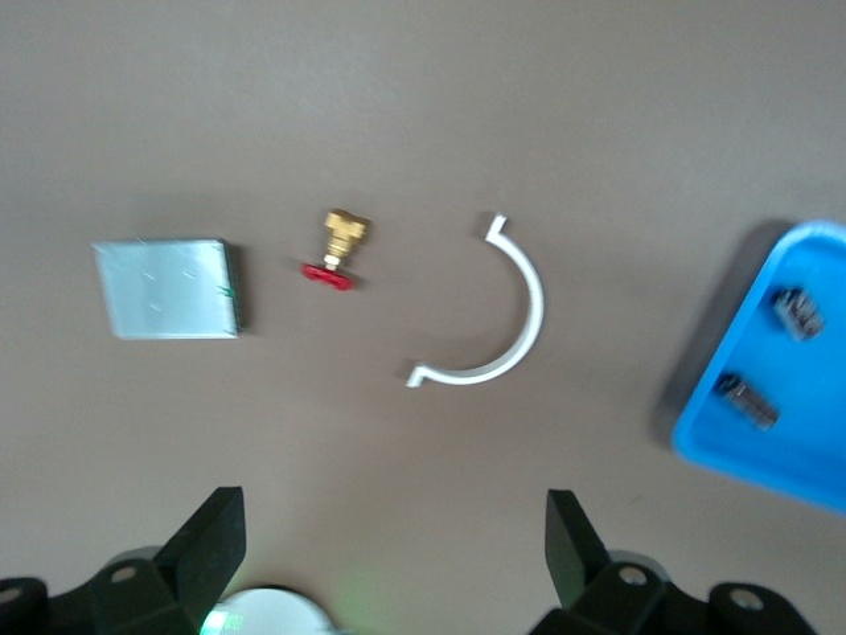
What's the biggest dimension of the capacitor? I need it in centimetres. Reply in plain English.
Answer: My estimate is 5.7 cm.
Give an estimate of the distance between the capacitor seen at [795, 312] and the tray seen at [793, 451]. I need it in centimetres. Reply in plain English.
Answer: My estimate is 17.5 cm.
